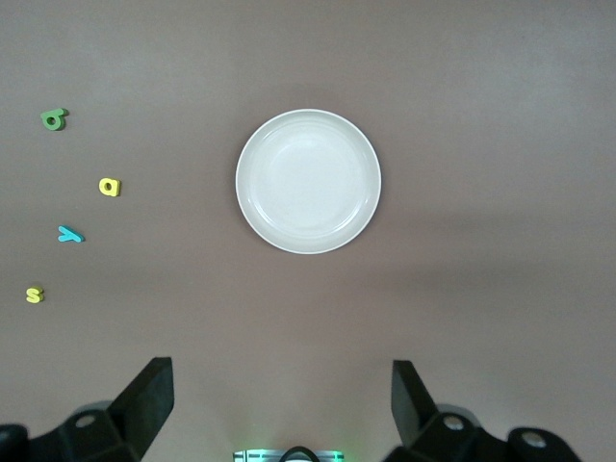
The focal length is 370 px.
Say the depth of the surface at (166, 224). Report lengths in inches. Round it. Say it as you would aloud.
twenty-two inches
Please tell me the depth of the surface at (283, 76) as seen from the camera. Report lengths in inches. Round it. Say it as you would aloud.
nineteen inches
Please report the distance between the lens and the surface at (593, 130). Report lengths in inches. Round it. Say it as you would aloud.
twenty inches
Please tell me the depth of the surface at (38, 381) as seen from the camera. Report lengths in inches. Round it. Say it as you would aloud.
twenty-four inches
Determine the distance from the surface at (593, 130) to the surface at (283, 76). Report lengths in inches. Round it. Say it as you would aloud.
seventeen inches
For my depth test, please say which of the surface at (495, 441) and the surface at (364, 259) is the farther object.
the surface at (364, 259)
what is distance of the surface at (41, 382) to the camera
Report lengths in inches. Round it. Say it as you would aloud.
twenty-four inches
